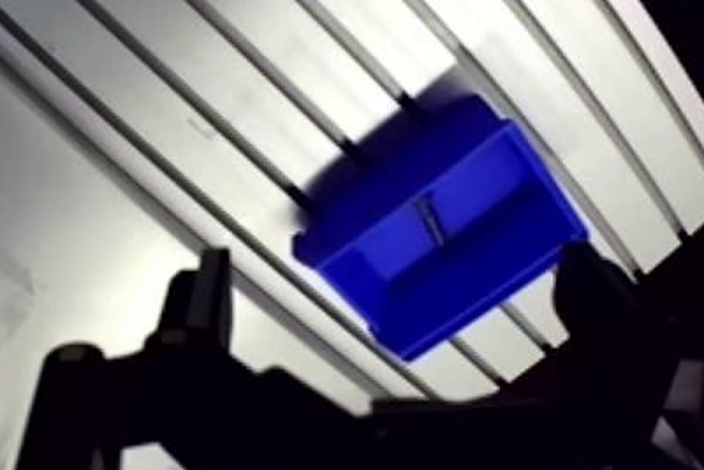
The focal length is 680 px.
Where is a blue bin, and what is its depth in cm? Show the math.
Position in the image: (453, 222)
Edges: (384, 163), (493, 306)
Size in the image = √((493 - 384)² + (306 - 163)²) = 180 px
Actual size ≈ 12.0 cm
Distance = focal length · actual size / size in the image = 680 · 12.0 / 180 = 45.3 cm
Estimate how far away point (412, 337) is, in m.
0.450
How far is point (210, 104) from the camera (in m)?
0.451
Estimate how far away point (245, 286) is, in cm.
50.0
